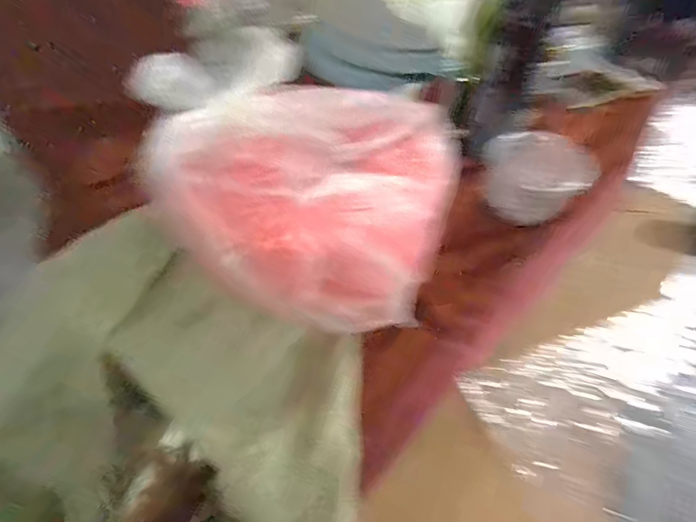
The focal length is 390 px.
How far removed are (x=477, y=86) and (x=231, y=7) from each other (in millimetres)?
529

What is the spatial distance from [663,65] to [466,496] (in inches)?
84.28

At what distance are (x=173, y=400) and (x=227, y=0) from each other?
75.5 cm

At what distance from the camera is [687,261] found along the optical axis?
0.519 meters

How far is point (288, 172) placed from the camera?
1.085ft

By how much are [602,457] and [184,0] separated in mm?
920

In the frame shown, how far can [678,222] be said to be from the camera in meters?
0.545

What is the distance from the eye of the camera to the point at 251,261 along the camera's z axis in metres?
0.350

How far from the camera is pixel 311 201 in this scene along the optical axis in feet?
1.092

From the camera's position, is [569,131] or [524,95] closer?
[524,95]

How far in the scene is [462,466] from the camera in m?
0.346

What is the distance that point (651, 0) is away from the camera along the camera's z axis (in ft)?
5.523

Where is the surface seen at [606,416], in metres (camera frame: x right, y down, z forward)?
(0.253, 0.152, 0.386)

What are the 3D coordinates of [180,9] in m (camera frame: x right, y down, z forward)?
(-0.306, -0.458, 0.718)

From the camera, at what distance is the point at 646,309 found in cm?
48.9

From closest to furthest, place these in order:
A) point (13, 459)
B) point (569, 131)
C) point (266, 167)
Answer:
point (266, 167) < point (13, 459) < point (569, 131)

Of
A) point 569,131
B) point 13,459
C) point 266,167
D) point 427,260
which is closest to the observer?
point 266,167

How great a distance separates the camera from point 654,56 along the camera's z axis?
1711mm

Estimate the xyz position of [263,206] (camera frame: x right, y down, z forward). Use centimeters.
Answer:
(-7.3, -4.6, 33.5)

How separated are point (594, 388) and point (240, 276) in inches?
14.67

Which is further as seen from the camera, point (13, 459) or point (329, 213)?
point (13, 459)

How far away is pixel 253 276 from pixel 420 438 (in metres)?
0.212
